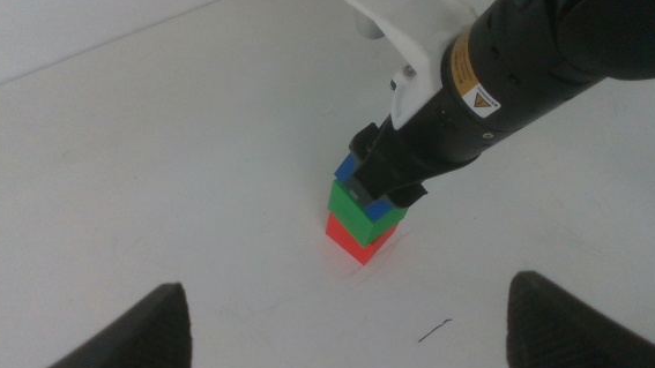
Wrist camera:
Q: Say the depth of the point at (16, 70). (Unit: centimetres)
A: About 54.6 centimetres.
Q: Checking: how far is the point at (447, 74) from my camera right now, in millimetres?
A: It's about 251 millimetres away.
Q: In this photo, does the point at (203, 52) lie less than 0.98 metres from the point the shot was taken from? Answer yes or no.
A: yes
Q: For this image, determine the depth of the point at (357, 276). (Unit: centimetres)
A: That's 49.0 centimetres.
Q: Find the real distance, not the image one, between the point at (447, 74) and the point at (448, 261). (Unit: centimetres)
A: Estimated: 29.1 centimetres.
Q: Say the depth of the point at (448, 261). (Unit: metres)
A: Looks like 0.506 metres.
